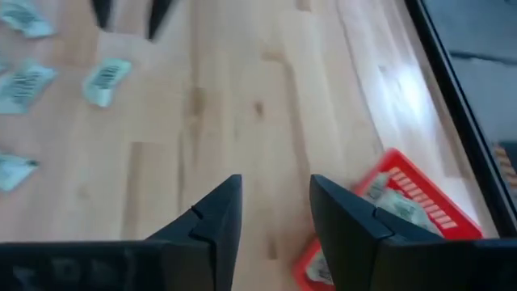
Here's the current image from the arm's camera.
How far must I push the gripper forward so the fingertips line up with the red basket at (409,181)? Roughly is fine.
~12 cm.

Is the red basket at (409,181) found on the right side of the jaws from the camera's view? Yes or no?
Yes.

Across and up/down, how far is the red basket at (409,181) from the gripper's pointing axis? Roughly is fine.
Right by 13 cm, then down by 6 cm.

